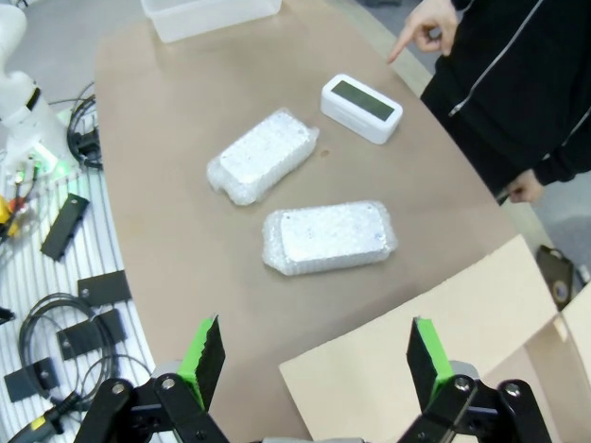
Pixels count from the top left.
the bare white clock at <362, 108> distance from the open cardboard box at <486, 315> = 37 cm
less depth (the bare white clock at <362, 108> vs the spot at <404, 402>) = the spot at <404, 402>
Distance (the spot at <231, 119>, the spot at <400, 203>) = 32 cm
depth at the open cardboard box at <486, 315> = 34 cm
viewer distance to the spot at <487, 283> = 35 cm
the spot at <231, 119> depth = 58 cm
the spot at <457, 59> depth (from camera) = 60 cm
the spot at <400, 203> observed depth = 52 cm
